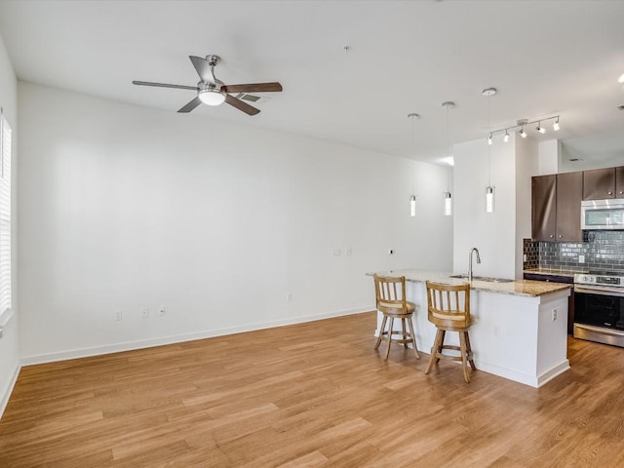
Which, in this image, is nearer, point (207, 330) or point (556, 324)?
point (556, 324)

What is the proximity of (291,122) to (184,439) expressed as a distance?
4.09 metres

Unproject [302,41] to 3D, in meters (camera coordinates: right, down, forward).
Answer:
(-0.08, -1.60, 2.94)

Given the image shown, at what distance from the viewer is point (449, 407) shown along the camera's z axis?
2.95 meters

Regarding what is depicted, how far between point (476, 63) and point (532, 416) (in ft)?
10.1

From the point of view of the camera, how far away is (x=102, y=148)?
4.25 metres

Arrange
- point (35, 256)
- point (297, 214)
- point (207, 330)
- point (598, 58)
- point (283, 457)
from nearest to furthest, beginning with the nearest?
1. point (283, 457)
2. point (598, 58)
3. point (35, 256)
4. point (207, 330)
5. point (297, 214)

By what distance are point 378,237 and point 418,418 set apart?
4.39 m

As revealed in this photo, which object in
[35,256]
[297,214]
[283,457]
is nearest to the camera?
[283,457]

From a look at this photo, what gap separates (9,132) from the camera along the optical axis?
11.0 ft

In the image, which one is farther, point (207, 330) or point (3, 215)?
point (207, 330)

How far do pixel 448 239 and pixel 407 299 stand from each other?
415cm

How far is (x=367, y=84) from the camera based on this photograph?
3779 millimetres

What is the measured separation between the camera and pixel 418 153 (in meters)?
6.91

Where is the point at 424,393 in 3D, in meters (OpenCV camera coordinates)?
(1.02, 1.44, 3.20)

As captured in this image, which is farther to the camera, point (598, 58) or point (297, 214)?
point (297, 214)

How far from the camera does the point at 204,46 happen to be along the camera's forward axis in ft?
9.93

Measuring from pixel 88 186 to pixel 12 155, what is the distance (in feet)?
2.48

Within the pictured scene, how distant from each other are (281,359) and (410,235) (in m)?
4.39

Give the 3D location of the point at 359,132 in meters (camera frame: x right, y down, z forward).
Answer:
(0.75, -1.61, 5.59)

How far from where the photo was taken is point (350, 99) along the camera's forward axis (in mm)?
4238

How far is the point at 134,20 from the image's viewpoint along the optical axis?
106 inches

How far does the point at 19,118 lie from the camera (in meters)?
3.81
